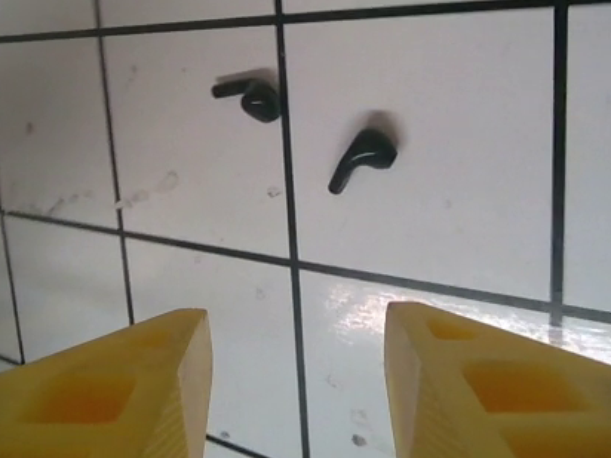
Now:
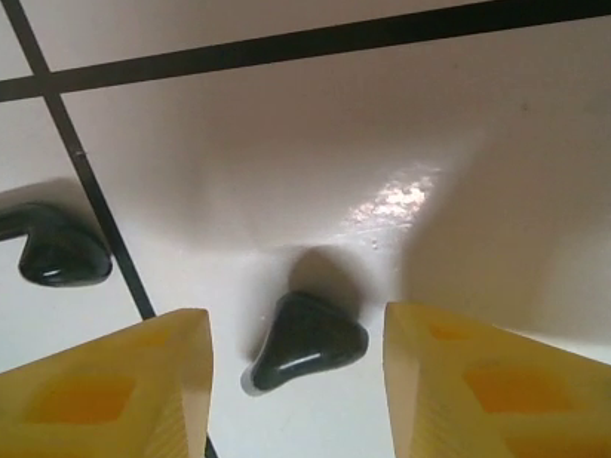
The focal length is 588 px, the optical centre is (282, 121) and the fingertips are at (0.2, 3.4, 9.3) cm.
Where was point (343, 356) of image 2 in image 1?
[383, 157]
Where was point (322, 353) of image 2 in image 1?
[375, 153]
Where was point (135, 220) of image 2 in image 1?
[301, 91]
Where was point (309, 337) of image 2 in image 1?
[369, 145]
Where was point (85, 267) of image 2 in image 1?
[272, 110]
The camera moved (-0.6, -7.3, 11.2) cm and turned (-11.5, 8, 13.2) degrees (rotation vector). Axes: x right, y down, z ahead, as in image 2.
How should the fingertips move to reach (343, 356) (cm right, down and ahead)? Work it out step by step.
Match in image 1: (383, 157)
Lens distortion: small
Without the rotation = (383, 157) rotated by (11.5, -8, -13.2) degrees = (293, 25)
Parallax in y = 25 − 356 = -331 px
Pixels from centre = 25 − 121 = -96 px
Depth = (focal length × move down − pixels from centre × move ahead) / parallax = (588 × (-7.3) − (-96) × 11.2) / (-331) = (-4292.4 − (-1075.2)) / (-331) = -3217.2 / (-331) = 9.7 cm
Right of the camera = (x − centre x) × depth / focal length = (343 − 282) × 9.7 / 588 = 1.0 cm
Down from the camera = (y − centre y) × depth / focal length = (356 − 121) × 9.7 / 588 = 3.9 cm
From the fingertips = (right, down, depth) − fingertips = (1.0, 3.9, 9.7) − (0.2, 3.4, 9.3) = (0.8, 0.5, 0.4) cm
Between the fingers? yes
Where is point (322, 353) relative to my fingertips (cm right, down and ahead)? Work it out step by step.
Match in image 1: (375, 153)
Lens distortion: small
Without the rotation = (375, 153) rotated by (11.5, -8, -13.2) degrees = (284, 23)
Parallax in y = 23 − 353 = -330 px
Pixels from centre = 23 − 121 = -98 px
Depth = (focal length × move down − pixels from centre × move ahead) / parallax = (588 × (-7.3) − (-98) × 11.2) / (-330) = (-4292.4 − (-1097.6)) / (-330) = -3194.8 / (-330) = 9.7 cm
Right of the camera = (x − centre x) × depth / focal length = (322 − 282) × 9.7 / 588 = 0.7 cm
Down from the camera = (y − centre y) × depth / focal length = (353 − 121) × 9.7 / 588 = 3.8 cm
From the fingertips = (right, down, depth) − fingertips = (0.7, 3.8, 9.7) − (0.2, 3.4, 9.3) = (0.5, 0.4, 0.4) cm
Between the fingers? yes
